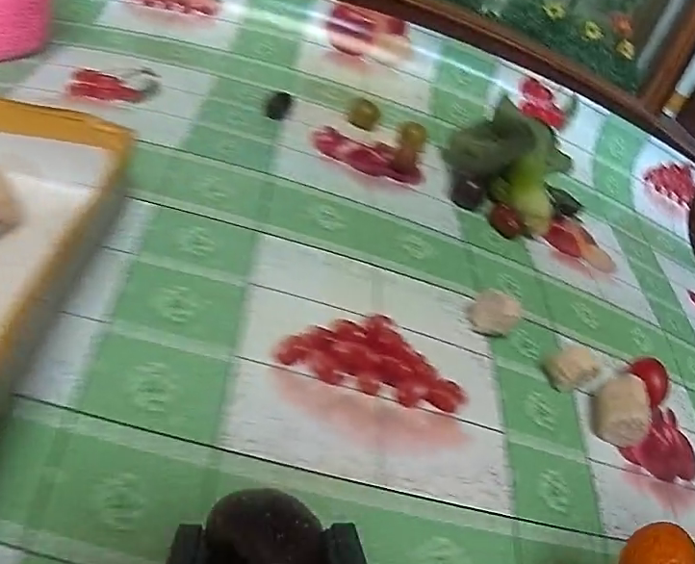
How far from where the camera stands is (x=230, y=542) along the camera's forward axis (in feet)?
0.335

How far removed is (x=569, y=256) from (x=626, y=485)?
0.689 ft

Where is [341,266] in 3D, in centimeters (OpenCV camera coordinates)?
(-0.3, -0.9, 32.1)

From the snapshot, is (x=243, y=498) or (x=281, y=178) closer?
(x=243, y=498)

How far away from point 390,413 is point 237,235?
0.408 ft

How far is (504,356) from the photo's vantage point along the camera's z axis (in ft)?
1.045

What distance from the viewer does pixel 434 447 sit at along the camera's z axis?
252 millimetres

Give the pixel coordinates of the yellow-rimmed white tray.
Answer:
[41, 304]

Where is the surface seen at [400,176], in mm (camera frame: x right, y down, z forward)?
(40, -78, 430)

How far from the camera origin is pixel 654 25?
1.250 m

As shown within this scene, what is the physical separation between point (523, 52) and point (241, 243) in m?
1.110

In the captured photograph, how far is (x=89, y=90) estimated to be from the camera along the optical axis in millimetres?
380

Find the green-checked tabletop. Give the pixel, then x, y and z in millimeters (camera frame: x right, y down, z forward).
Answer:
(176,304), at (-76, 9, 256)

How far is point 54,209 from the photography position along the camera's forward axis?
10.73 inches

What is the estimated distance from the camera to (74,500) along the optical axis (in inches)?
6.83

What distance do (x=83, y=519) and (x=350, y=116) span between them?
376 millimetres

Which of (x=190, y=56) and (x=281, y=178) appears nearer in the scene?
(x=281, y=178)

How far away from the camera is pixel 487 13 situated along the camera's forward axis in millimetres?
1230

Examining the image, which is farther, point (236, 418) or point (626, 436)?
point (626, 436)
